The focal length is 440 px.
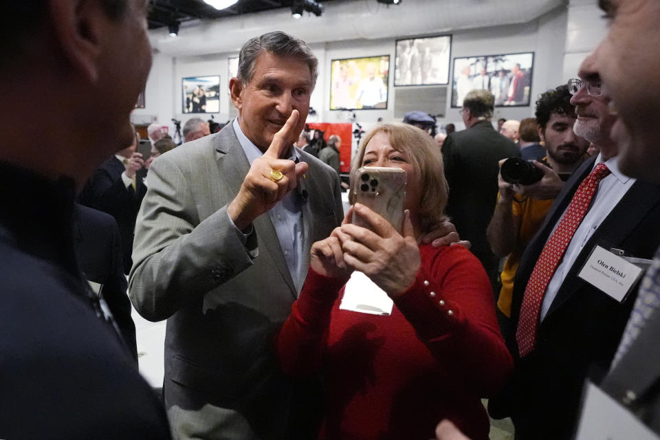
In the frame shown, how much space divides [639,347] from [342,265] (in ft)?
2.11

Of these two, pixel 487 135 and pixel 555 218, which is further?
pixel 487 135

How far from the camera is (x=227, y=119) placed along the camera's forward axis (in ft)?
41.7

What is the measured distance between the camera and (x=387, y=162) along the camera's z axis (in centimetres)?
146

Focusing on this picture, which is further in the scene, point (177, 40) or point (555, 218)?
point (177, 40)

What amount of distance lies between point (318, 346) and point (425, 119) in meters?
3.69

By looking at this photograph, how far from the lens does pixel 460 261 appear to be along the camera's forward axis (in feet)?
4.29

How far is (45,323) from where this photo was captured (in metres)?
0.40

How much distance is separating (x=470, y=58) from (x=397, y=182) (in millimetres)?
9583

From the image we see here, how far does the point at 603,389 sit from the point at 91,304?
66cm

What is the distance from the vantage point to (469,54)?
9570 mm

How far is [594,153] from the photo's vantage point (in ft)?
8.25

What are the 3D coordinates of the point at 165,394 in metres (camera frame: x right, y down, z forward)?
(-0.51, 0.55, 1.36)

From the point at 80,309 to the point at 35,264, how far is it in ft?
0.20

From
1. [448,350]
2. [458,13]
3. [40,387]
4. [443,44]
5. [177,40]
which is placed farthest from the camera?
[177,40]

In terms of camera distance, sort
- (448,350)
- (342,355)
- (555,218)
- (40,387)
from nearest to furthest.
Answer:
(40,387)
(448,350)
(342,355)
(555,218)

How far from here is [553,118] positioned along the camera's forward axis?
2.46m

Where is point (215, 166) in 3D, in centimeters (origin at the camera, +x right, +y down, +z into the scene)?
(-37, -17, 139)

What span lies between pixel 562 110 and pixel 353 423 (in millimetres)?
2077

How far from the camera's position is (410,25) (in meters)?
8.90

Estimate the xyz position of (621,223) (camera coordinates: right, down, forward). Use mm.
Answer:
(866, 9, 1295)

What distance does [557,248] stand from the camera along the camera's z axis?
61.7 inches

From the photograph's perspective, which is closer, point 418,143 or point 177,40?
point 418,143
